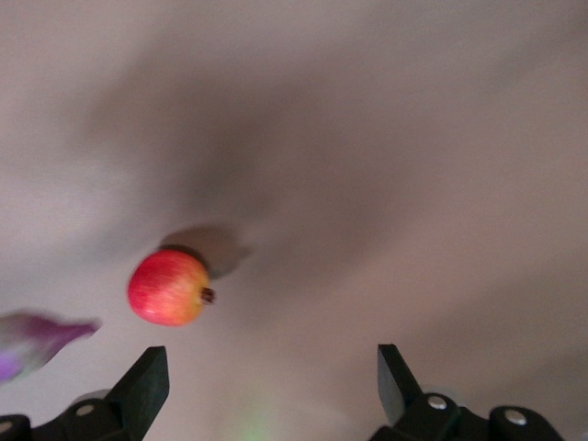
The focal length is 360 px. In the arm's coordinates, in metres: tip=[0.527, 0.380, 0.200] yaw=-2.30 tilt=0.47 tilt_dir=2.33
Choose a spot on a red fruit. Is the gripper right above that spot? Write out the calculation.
Red fruit: pixel (169, 288)
Going straight down, the gripper lands at: (291, 170)
Gap right in the image ≈ -0.112 m
Gap up in the image ≈ -0.095 m
Image right, in the arm's axes = (cos(yaw), sin(yaw)) = (cos(-2.30), sin(-2.30)) = (-0.666, -0.746)
Image up, in the arm's axes = (-sin(yaw), cos(yaw)) = (0.746, -0.666)
Move = gap right × image right + gap up × image up = -0.112 × (-0.666, -0.746) + (-0.095) × (0.746, -0.666) = (0.004, 0.147) m
New position = tip + move = (0.527, 0.380) + (0.004, 0.147) = (0.531, 0.527) m
Distance to move = √(0.004² + 0.147²) = 0.147 m
Lined up (within 0.02 m)? 0.147 ≥ 0.02, so no
